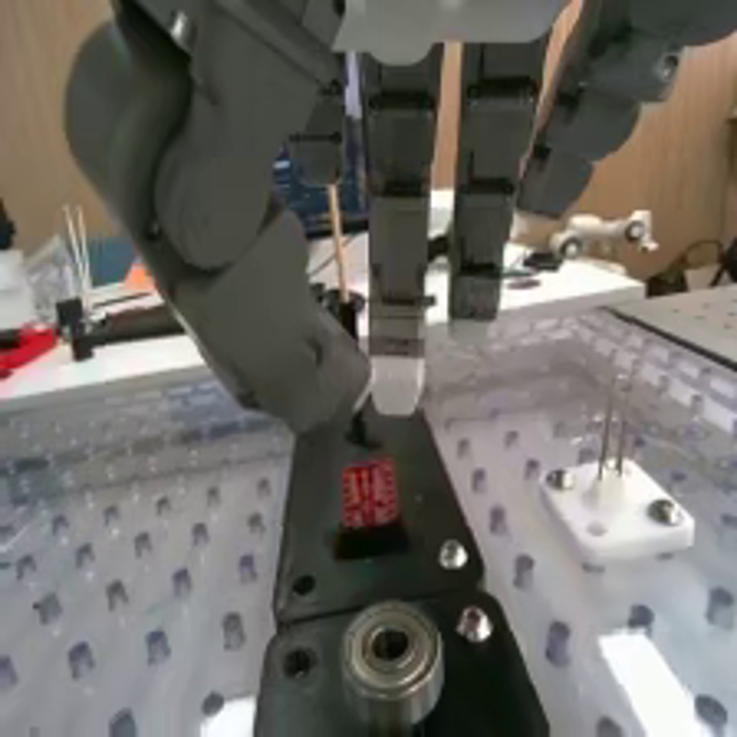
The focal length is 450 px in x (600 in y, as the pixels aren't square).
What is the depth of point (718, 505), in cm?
16.5
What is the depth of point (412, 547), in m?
0.157
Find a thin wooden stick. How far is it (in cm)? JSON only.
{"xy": [337, 222], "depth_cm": 27.5}
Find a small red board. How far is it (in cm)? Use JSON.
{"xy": [370, 488], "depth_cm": 16.0}
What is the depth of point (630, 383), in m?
0.258
